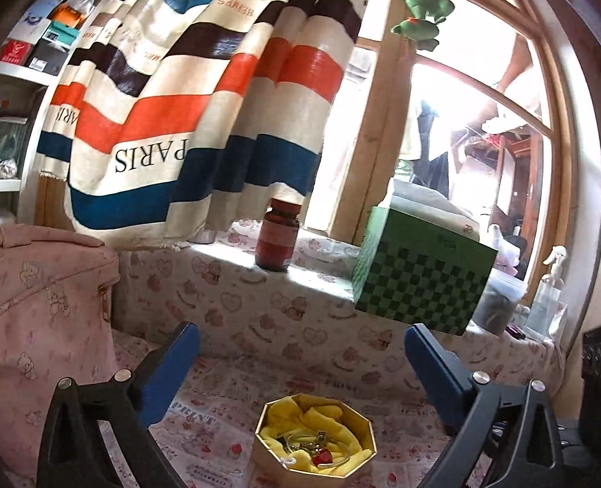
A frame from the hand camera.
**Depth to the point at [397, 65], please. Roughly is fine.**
Around 41 centimeters.

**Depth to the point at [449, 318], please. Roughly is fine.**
Around 27 centimeters.

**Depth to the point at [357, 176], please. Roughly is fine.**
Around 45 centimeters.

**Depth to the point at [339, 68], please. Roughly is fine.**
Around 28 centimeters.

